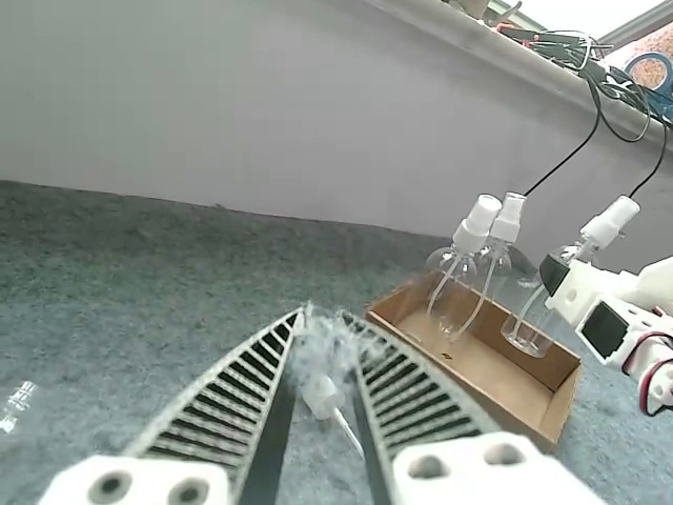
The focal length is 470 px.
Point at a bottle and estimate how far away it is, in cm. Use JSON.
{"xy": [447, 309], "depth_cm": 46.1}
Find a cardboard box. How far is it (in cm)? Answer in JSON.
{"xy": [527, 391], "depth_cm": 41.7}
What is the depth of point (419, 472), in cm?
8.1
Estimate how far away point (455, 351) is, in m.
0.430
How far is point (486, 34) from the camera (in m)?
0.485
